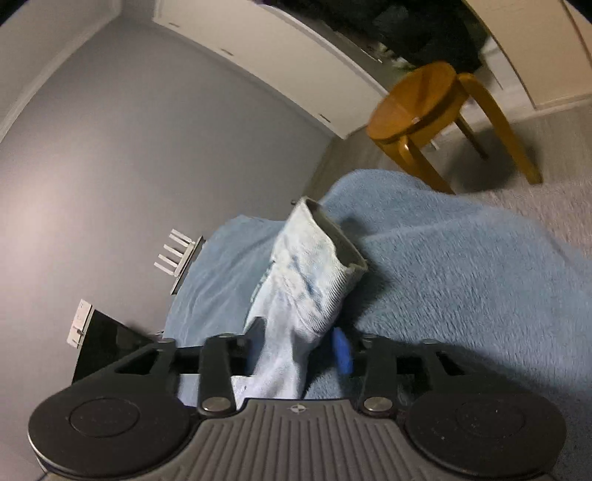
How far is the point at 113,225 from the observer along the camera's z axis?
1.556 m

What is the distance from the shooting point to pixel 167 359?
7.3 cm

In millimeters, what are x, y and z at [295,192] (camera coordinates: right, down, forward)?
(-51, -542, 2235)

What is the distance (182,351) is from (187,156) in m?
2.079

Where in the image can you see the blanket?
(463,277)

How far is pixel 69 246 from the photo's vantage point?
1.378 meters

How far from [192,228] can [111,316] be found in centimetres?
85.9

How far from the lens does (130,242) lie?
1615mm

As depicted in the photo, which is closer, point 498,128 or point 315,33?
point 498,128

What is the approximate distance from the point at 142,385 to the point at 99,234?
1.974 meters

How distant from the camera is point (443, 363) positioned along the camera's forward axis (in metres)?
0.074

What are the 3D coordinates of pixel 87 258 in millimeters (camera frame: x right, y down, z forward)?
(-1441, -4, 1452)

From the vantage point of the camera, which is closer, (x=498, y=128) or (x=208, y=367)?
(x=208, y=367)

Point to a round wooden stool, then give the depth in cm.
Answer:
(441, 114), 61.2 cm

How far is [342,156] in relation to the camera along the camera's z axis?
2070 mm

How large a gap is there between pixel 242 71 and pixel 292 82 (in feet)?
1.779

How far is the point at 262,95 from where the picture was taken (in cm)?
212.1

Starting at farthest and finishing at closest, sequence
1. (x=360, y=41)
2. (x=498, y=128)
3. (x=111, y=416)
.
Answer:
(x=360, y=41)
(x=498, y=128)
(x=111, y=416)

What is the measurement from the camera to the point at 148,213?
5.527 feet
